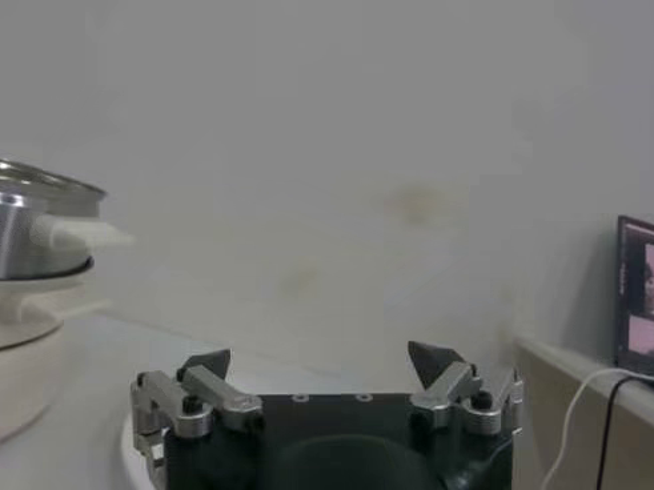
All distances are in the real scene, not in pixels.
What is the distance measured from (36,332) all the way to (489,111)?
702 mm

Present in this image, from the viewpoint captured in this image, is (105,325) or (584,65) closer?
(105,325)

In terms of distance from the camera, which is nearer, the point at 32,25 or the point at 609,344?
the point at 32,25

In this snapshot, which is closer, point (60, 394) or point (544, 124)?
point (60, 394)

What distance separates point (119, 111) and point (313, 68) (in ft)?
1.07

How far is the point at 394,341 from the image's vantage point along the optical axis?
75.5 centimetres

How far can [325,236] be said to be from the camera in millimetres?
729

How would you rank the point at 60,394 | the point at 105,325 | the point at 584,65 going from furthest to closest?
the point at 584,65, the point at 105,325, the point at 60,394

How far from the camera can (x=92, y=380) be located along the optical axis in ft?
1.62

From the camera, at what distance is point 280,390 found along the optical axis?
2.049 feet

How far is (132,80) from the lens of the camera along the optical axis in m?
0.70

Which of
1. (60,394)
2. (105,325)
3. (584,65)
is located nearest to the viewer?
(60,394)

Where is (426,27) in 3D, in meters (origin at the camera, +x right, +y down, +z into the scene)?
(0.159, -0.349, 0.717)

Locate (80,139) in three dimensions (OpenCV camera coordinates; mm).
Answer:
(-412, -177, 709)

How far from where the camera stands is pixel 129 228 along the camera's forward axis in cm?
70.7

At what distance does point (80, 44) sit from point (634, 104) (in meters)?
0.93

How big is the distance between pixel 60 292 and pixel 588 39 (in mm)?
843

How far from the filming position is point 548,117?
2.451 feet

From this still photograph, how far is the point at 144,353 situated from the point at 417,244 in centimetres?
46.0

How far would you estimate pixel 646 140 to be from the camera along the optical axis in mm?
768

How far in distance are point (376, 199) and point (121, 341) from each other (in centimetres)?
45.3

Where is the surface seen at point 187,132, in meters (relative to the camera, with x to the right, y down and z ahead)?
(-0.232, -0.185, 0.715)

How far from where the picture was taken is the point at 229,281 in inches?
28.42
